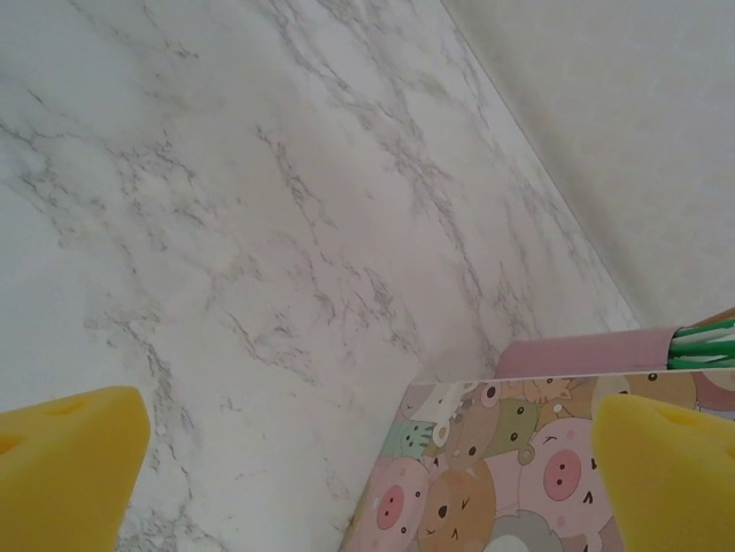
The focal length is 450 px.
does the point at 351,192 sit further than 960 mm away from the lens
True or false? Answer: False
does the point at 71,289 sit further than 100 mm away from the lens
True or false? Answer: True
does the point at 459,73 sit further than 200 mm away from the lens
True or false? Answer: True
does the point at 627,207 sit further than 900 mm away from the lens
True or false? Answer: False
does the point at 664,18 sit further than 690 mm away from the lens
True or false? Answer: False
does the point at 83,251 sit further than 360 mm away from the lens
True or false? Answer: False
